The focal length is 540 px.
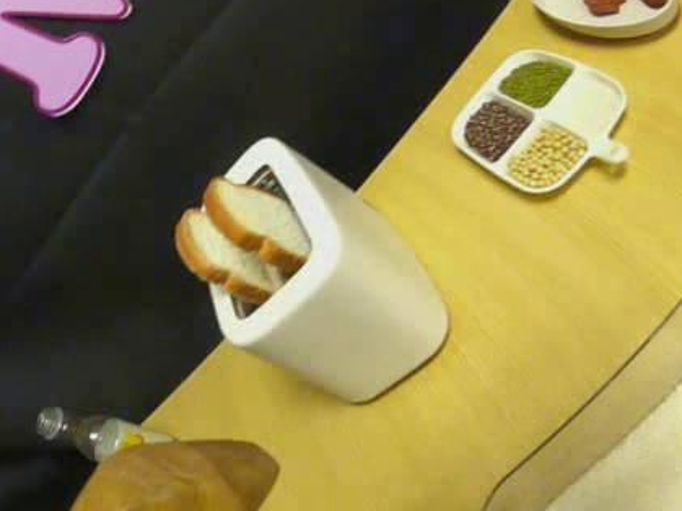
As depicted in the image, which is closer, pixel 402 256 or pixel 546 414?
pixel 546 414

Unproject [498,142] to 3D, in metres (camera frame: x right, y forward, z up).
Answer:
(0.169, 0.501, 0.127)

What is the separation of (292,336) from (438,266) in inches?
7.50

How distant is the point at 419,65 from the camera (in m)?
0.70

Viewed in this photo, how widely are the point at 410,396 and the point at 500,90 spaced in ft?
1.18

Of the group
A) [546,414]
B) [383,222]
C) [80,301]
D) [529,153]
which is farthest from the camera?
[80,301]

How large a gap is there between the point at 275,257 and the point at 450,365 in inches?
7.36

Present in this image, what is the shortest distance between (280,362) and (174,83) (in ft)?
1.27

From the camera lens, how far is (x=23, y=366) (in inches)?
24.05

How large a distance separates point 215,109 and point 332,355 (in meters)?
0.37

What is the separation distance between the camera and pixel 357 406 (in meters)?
0.48

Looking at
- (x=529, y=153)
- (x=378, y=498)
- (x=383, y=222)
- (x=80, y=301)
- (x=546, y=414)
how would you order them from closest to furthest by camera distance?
(x=546, y=414), (x=378, y=498), (x=529, y=153), (x=383, y=222), (x=80, y=301)

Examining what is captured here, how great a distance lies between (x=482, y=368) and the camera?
41.9 centimetres

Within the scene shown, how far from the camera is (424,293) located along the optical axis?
0.42 metres

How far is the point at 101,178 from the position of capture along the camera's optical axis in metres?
0.57

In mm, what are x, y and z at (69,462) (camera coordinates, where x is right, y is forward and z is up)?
(-417, 697, -382)

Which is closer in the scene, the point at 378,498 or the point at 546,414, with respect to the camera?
the point at 546,414

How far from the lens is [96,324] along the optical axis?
645 millimetres

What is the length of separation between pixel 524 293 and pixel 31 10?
58.1 cm

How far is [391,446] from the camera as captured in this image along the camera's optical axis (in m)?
0.43

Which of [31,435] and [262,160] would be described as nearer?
[262,160]

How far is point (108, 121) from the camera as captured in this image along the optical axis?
0.55 metres

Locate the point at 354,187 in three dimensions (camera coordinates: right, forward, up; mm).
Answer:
(22, 728, 104)
